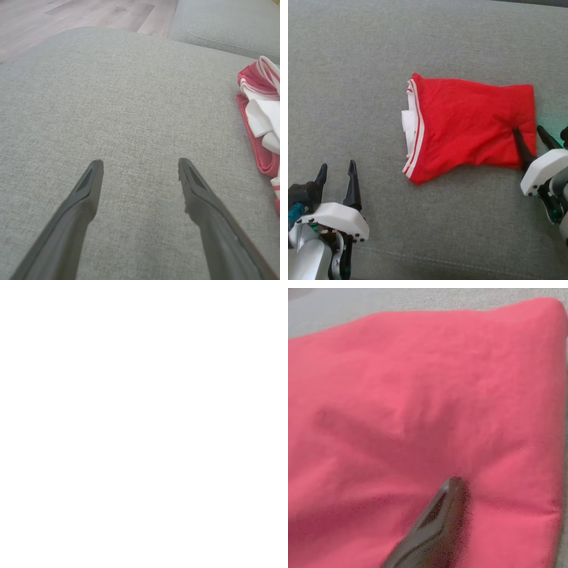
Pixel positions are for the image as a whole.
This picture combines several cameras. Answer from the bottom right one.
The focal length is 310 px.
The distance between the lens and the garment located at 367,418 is 11.1 centimeters.
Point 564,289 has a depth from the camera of 15.8 centimeters.
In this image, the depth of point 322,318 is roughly 31.0 centimeters.
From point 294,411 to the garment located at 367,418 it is 3.1 centimeters.
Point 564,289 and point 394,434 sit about 12.2 centimeters from each other.
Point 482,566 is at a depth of 8.2 centimeters.
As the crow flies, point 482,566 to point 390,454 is 4.8 centimeters.
